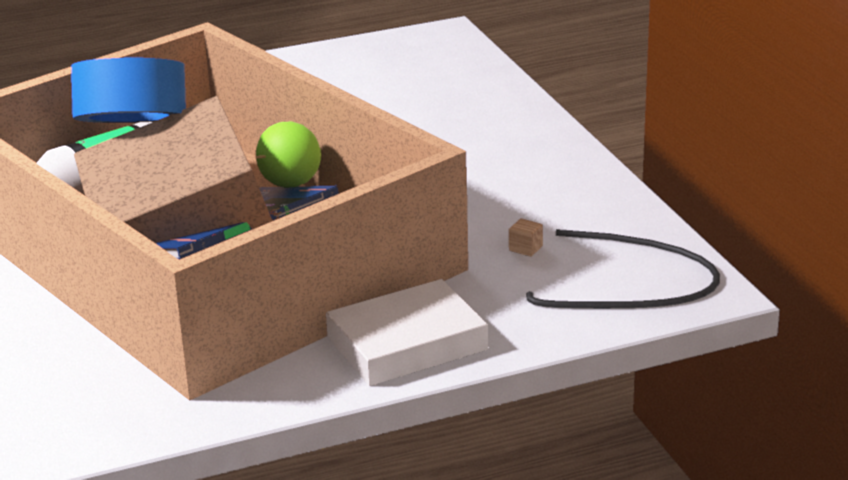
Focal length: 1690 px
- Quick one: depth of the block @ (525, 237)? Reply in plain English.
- The block @ (525, 237) has a depth from the camera of 5 feet.
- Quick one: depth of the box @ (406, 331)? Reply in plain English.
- The box @ (406, 331) has a depth from the camera of 5 feet.
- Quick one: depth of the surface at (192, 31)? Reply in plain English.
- The surface at (192, 31) has a depth from the camera of 6 feet.
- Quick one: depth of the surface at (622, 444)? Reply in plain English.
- The surface at (622, 444) has a depth from the camera of 8 feet.
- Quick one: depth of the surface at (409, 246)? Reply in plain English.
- The surface at (409, 246) has a depth from the camera of 5 feet.
